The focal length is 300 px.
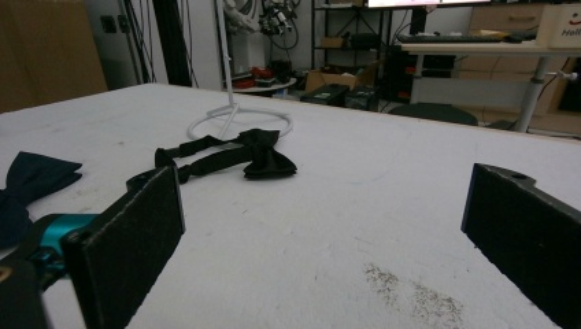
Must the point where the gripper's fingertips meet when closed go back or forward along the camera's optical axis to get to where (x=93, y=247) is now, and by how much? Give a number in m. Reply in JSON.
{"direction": "back", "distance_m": 0.059}

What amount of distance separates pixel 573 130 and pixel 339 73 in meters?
1.720

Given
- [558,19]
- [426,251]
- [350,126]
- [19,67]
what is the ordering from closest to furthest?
[426,251]
[350,126]
[558,19]
[19,67]

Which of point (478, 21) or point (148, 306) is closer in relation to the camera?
point (148, 306)

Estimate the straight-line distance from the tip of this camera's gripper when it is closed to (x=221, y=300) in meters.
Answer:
0.091

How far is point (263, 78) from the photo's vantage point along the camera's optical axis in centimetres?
300.6

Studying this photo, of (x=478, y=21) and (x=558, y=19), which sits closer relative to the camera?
(x=558, y=19)

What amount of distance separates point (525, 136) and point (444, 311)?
298 mm

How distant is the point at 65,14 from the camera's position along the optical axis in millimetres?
1656

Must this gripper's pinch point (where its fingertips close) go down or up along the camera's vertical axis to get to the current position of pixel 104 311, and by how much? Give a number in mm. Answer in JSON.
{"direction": "down", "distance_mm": 22}

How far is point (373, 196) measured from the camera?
24.1 centimetres

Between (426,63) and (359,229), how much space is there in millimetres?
2484

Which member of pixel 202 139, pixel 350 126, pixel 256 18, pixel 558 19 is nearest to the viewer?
pixel 202 139

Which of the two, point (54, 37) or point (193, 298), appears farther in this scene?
point (54, 37)

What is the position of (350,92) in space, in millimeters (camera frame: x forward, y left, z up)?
(1843, -369, 441)

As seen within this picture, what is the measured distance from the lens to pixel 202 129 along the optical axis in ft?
1.288

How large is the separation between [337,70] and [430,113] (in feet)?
5.767

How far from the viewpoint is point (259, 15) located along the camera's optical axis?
299.1 centimetres

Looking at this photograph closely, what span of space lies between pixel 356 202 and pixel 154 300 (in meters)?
0.153

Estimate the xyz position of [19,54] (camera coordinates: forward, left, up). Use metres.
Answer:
(1.529, 1.396, 0.566)

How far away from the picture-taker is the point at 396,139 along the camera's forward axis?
346 millimetres

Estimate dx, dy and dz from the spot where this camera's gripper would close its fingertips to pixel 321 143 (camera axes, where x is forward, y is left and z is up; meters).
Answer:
(0.229, -0.027, 0.030)

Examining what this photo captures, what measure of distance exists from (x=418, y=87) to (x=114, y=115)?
65.99 inches

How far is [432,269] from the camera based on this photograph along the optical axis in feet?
0.563

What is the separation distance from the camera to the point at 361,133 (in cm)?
36.4

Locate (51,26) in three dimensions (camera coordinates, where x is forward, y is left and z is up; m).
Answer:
(1.615, 1.304, 0.749)

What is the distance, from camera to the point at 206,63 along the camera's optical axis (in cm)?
245.7
